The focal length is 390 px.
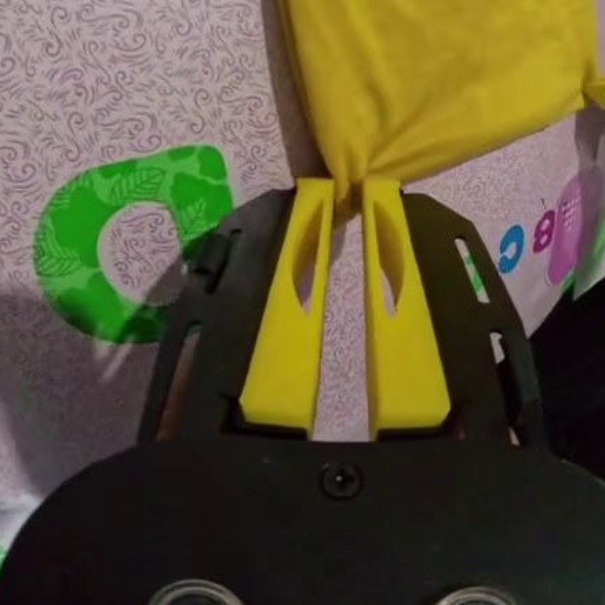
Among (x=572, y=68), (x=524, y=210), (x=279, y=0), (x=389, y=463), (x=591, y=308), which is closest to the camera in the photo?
(x=389, y=463)

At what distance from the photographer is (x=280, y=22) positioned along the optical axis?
126 mm

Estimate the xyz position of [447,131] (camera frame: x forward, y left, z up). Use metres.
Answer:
(0.178, -0.076, 0.086)

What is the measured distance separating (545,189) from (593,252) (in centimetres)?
21.6

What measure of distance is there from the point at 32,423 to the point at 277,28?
0.690 ft

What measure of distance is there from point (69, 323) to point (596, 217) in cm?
50.9

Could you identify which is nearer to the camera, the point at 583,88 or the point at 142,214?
the point at 142,214

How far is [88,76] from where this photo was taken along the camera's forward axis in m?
0.107

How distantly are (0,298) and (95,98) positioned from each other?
0.284ft

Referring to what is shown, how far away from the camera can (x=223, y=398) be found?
7.2 centimetres

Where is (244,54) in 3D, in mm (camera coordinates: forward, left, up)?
(127, 24, 94)

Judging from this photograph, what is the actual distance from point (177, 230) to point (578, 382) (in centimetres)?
37.5

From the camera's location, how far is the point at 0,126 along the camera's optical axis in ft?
0.333

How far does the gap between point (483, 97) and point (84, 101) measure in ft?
0.653

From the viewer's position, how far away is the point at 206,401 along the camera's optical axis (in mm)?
72

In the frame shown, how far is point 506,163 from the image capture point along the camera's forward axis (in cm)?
23.5

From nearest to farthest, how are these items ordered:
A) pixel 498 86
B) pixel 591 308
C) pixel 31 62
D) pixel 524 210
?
pixel 31 62 < pixel 498 86 < pixel 524 210 < pixel 591 308

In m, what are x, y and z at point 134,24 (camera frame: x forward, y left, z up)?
(0.104, 0.062, 0.093)

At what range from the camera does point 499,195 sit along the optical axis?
0.246 m

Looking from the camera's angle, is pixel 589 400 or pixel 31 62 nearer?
pixel 31 62

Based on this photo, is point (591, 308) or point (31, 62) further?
point (591, 308)

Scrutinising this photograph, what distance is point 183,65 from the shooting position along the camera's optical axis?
0.393ft

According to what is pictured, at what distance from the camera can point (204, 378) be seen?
0.245 feet
